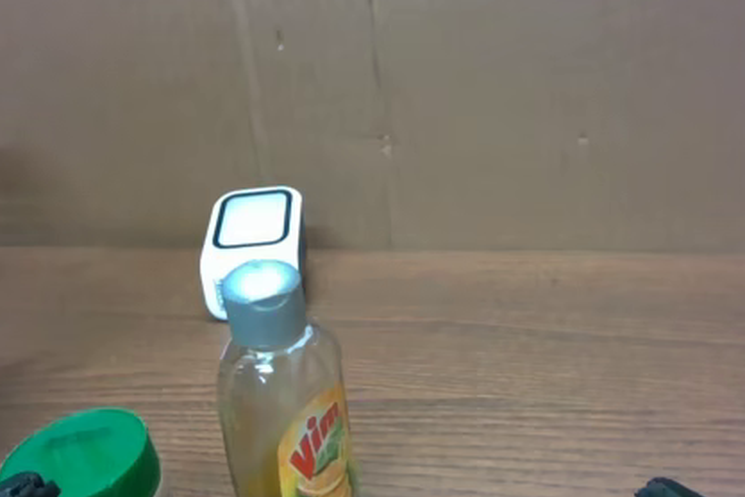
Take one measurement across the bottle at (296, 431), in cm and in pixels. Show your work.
True size ≈ 5.1 cm
Endpoints: (225, 443), (347, 423)
Apparent size = √((347 - 225)² + (443 - 423)²) = 124 px
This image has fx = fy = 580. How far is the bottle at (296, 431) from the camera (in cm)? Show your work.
Distance from the camera = focal length · true size / apparent size = 580 · 5.1 / 124 = 23.9 cm
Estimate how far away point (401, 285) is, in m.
0.57
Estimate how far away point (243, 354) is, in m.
0.22
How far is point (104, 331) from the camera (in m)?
0.54
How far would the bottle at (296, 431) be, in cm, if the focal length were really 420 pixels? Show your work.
Distance from the camera = focal length · true size / apparent size = 420 · 5.1 / 124 = 17.3 cm
